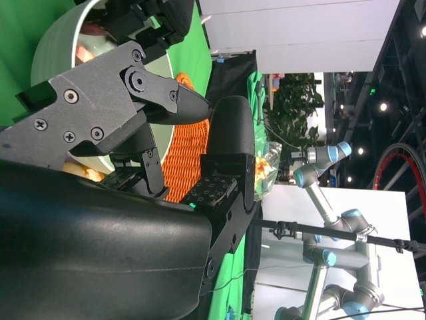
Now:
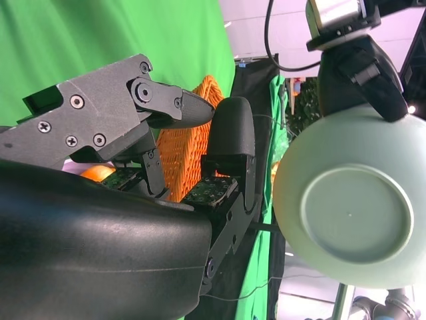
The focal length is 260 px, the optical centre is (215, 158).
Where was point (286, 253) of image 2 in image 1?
[262, 245]
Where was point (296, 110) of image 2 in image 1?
[275, 105]
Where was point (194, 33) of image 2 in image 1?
hidden
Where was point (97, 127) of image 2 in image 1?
moved
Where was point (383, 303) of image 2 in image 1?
[352, 290]
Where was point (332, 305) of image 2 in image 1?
[304, 293]
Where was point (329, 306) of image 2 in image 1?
[302, 294]
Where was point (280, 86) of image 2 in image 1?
[257, 82]
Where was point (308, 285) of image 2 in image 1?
[283, 276]
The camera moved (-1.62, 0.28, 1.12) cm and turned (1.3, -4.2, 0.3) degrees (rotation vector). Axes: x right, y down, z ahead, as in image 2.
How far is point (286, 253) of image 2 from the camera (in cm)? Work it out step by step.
Match in image 1: (262, 245)
Lens distortion: small
Without the rotation = (262, 245) rotated by (-1.3, 4.2, -0.3) degrees = (283, 253)
Shift in x = 283 - 286 = -3 px, too small to triangulate
Estimated depth ≈ 165.3 cm
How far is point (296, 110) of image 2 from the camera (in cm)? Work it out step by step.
Match in image 1: (275, 105)
Lens distortion: small
Without the rotation = (275, 105) rotated by (-1.3, 4.2, -0.3) degrees = (295, 110)
Shift in x = 295 - 296 = -1 px, too small to triangulate
Estimated depth ≈ 434.8 cm
